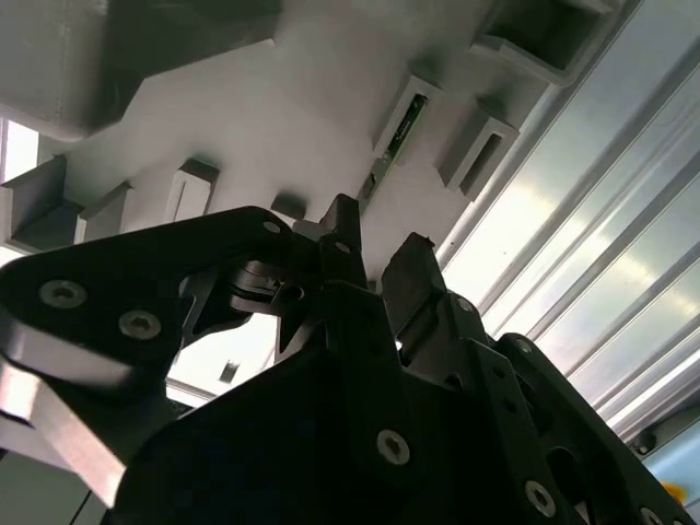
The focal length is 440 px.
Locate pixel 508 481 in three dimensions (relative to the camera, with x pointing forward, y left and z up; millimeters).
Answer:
(67, -25, -35)

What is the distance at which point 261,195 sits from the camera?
0.219 m

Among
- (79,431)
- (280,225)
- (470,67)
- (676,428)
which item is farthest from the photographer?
(676,428)

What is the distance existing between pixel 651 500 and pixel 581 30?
0.147 meters

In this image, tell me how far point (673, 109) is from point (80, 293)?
0.243 metres

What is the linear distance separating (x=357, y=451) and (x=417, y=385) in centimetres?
3.1

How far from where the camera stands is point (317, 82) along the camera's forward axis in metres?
0.191

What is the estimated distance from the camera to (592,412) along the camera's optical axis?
105 mm

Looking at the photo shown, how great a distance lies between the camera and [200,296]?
0.308ft

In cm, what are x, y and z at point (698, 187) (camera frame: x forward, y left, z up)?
(21.5, -17.6, 3.6)

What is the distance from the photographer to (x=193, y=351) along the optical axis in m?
0.292

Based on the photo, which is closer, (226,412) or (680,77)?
(226,412)

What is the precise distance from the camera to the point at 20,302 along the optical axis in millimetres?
64

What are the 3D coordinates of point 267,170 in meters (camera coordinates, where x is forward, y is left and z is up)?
(0.212, 0.040, 0.044)

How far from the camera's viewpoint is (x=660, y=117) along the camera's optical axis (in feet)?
0.653

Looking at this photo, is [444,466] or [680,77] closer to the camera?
[444,466]

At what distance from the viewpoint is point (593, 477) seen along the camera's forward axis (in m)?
0.089

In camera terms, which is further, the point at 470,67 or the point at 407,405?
the point at 470,67

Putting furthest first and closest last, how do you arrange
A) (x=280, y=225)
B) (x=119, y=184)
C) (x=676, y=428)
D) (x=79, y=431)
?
(x=676, y=428), (x=119, y=184), (x=280, y=225), (x=79, y=431)

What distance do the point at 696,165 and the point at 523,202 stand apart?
0.083 m

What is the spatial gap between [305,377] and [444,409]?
0.097 feet

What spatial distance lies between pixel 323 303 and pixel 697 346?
0.942ft

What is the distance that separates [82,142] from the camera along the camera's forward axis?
0.692 ft
